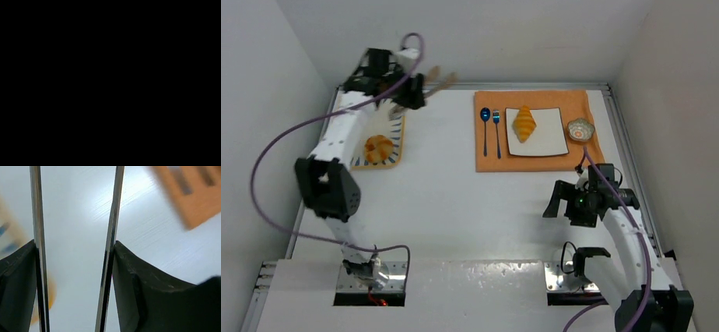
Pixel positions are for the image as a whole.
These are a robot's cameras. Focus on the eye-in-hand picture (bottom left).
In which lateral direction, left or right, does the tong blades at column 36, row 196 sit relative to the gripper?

left

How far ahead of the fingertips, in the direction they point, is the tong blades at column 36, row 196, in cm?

18.8

